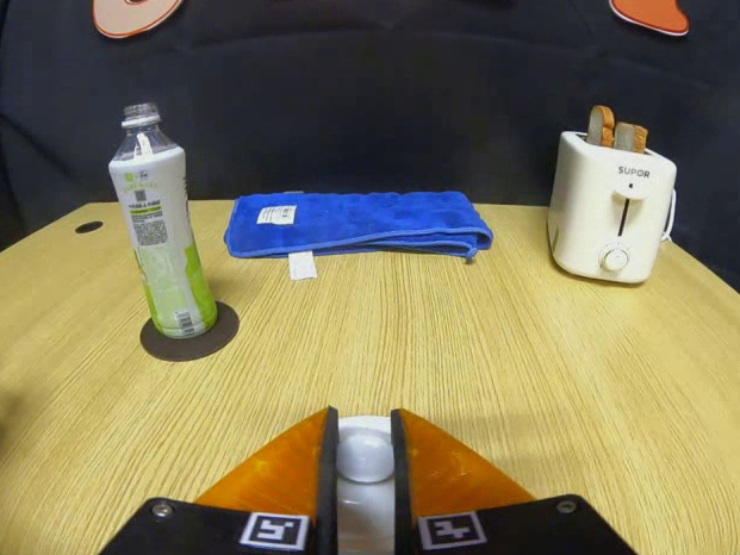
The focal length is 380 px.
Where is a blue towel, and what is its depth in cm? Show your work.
Position in the image: (422, 219)
Endpoints: (229, 223), (486, 225)
Span in pixels = √((486 − 229)² + (225 − 223)²) = 257 px
Real span ≈ 36.0 cm
Distance = focal length × real span ÷ span in pixels = 380 × 36.0 ÷ 257 = 53.2 cm
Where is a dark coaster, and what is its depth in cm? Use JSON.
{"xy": [179, 350], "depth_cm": 29.0}
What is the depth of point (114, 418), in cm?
21.0
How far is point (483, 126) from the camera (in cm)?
56.9
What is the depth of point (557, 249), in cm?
44.4
